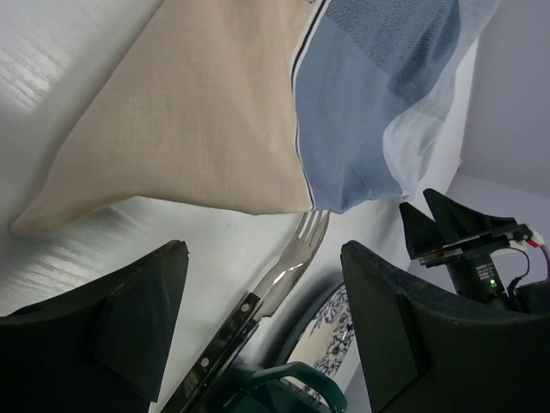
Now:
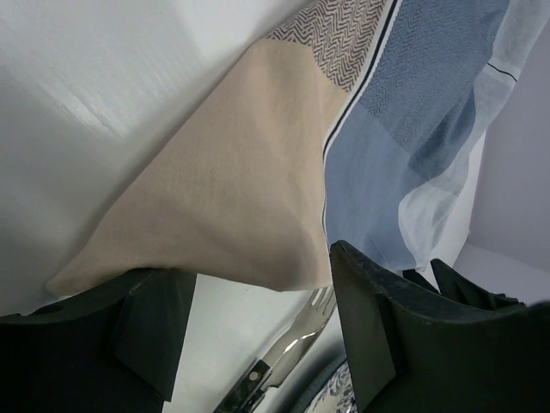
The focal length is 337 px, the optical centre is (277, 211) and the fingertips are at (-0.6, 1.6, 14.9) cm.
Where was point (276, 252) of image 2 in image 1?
[245, 178]
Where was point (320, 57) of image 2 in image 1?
out of view
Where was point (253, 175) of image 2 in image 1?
[213, 97]
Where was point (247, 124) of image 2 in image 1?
[200, 41]
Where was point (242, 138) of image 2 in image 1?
[197, 56]
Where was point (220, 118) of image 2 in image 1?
[169, 36]
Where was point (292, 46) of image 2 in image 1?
out of view
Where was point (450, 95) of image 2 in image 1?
[430, 5]
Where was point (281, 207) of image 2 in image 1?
[247, 129]
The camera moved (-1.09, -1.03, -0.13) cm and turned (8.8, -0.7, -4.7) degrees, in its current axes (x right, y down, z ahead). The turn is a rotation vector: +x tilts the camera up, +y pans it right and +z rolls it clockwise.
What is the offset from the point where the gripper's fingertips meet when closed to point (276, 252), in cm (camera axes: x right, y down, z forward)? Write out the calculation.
Match in image 1: (245, 178)
Lens distortion: small
With the camera's turn undone = (245, 178) rotated by (-8.8, 0.7, 4.7) degrees = (250, 228)
Shift in x = 250 − 276 = -26 px
Pixels from centre = 250 − 277 = -27 px
Depth = (focal length × move right − pixels from centre × move ahead) ÷ shift = (337 × (-1.09) − (-27) × (-0.13)) ÷ (-26) = (-367.33 − 3.51) ÷ (-26) = -370.84 ÷ (-26) = 14.3 cm
Right of the camera = (x − centre x) × depth ÷ focal length = (276 − 277) × 14.3 ÷ 337 = 0.0 cm
Down from the camera = (y − centre y) × depth ÷ focal length = (252 − 211) × 14.3 ÷ 337 = 1.7 cm
From the fingertips = (right, down, depth) − fingertips = (0.0, 1.7, 14.3) − (-0.6, 1.6, 14.9) = (0.6, 0.1, -0.6) cm
Is that point where the fingertips would close? yes
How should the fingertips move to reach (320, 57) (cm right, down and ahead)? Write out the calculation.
Match in image 1: out of view, so can't triangulate
Depth by eye ≈ 15.9 cm
Right of the camera = (x − centre x) × depth ÷ focal length = (320 − 277) × 15.9 ÷ 337 = 2.0 cm
Down from the camera = (y − centre y) × depth ÷ focal length = (57 − 211) × 15.9 ÷ 337 = -7.3 cm
From the fingertips = (right, down, depth) − fingertips = (2.0, -7.3, 15.9) − (-0.6, 1.6, 14.9) = (2.6, -8.9, 1.0) cm
Is that point where the fingertips would close? no
